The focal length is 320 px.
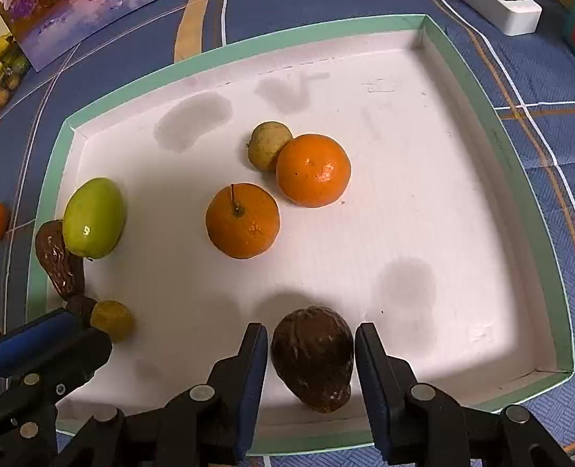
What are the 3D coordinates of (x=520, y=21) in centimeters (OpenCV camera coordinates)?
(19.0, -18.3, 17.2)

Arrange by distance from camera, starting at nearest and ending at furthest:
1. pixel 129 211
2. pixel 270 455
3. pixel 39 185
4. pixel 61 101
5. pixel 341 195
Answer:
pixel 270 455 < pixel 341 195 < pixel 129 211 < pixel 39 185 < pixel 61 101

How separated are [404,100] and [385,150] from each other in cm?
4.2

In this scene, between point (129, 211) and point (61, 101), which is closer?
point (129, 211)

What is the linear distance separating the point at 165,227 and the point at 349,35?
170 mm

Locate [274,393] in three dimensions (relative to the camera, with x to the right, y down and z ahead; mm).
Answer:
(-7, 74, 137)

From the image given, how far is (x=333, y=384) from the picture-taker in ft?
0.35

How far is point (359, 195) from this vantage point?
161 mm

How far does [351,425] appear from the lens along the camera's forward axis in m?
0.12

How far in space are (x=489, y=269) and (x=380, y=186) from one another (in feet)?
0.23

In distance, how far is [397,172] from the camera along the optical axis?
16.1 centimetres

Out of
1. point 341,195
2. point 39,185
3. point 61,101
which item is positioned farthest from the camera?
point 61,101

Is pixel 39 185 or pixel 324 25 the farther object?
pixel 39 185

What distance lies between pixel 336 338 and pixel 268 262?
59 mm

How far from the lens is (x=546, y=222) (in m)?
0.14

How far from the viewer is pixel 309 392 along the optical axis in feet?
0.35

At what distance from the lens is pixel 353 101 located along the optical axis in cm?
18.3

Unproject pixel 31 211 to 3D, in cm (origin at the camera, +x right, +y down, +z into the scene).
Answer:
(-23.3, -2.3, 22.4)

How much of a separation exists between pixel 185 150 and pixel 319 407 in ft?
0.55

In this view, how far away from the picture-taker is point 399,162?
16.3 centimetres

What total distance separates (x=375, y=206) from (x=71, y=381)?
0.16 m

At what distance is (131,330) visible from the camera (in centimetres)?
16.2
